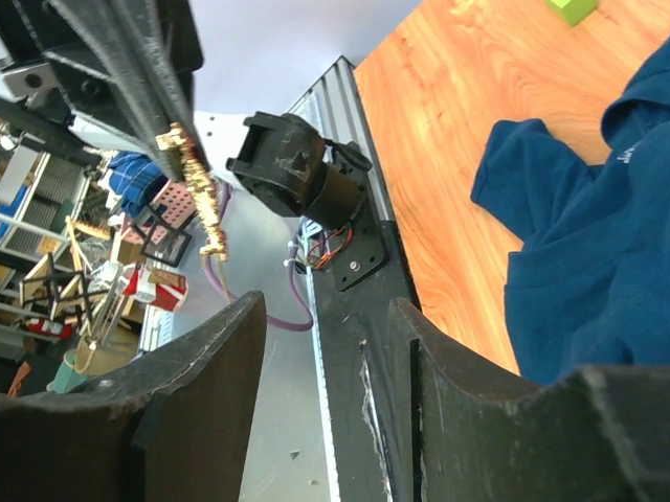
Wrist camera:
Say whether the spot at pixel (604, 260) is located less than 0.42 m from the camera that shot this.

yes

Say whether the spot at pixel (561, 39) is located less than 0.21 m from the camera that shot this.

no

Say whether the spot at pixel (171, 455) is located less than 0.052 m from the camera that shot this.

no

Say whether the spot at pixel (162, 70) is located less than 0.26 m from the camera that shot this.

yes

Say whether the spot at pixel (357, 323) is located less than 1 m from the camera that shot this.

yes

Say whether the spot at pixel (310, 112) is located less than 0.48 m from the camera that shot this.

no

